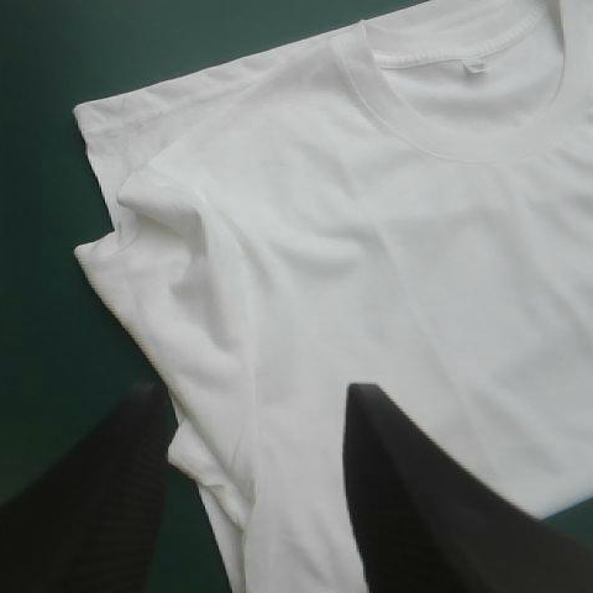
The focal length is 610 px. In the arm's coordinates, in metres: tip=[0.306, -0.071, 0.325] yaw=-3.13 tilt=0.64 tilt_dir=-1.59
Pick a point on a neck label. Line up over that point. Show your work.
Neck label: at (470, 69)
Spot straight below the gripper: (250, 434)
Gap right in the picture ≈ 0.153 m
Gap up in the picture ≈ 0.231 m
Picture right, in the arm's axes = (cos(yaw), sin(yaw)) = (cos(-3.13), sin(-3.13)) = (-1.000, -0.012)
Picture up, in the arm's axes = (-sin(yaw), cos(yaw)) = (0.012, -1.000)
Move = gap right × picture right + gap up × picture up = 0.153 × (-1.000, -0.012) + 0.231 × (0.012, -1.000) = (-0.150, -0.233) m
Goal = tip + move = (0.306, -0.071) + (-0.150, -0.233) = (0.156, -0.304) m
Length of the move = √((-0.150)² + (-0.233)²) = 0.277 m
Lined up already (within 0.02 m)? 0.277 ≥ 0.02, so no
